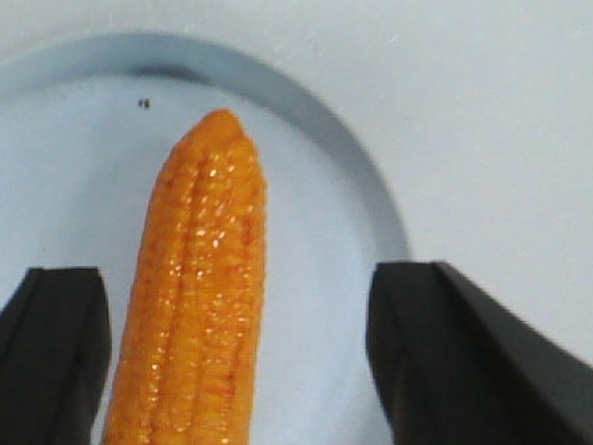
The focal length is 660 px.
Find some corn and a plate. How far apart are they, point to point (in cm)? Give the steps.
Corn: at (179, 416), depth ≈ 18.3 cm
Plate: at (31, 171), depth ≈ 22.9 cm
Offset in the image plane ≈ 8.5 cm
Depth offset = 22.9 − 18.3 = 4.6 cm
Straight-line distance = √(offset in the image plane² + depth offset²) = √(8.5² + 4.6²) = 9.7 cm
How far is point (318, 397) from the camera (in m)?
0.228
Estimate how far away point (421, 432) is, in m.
0.084
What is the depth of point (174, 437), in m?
0.183
